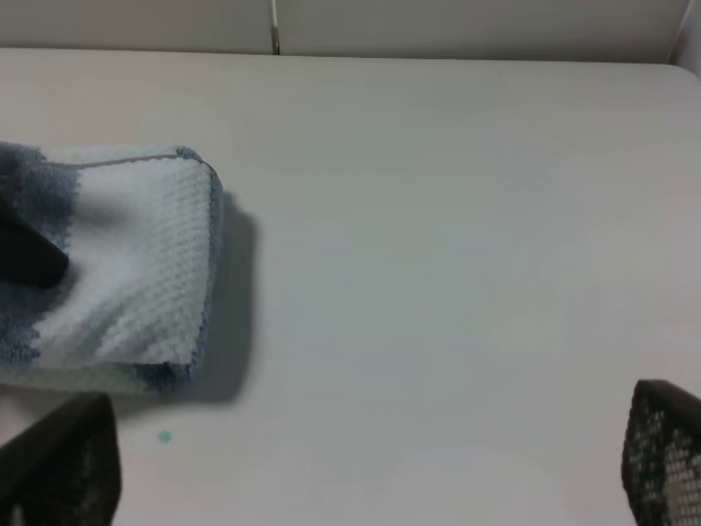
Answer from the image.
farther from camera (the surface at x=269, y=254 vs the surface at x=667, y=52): The surface at x=667, y=52.
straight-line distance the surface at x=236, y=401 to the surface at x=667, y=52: 61.9 cm.
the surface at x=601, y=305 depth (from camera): 46.9 cm.
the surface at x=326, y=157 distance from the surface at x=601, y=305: 25.5 cm.
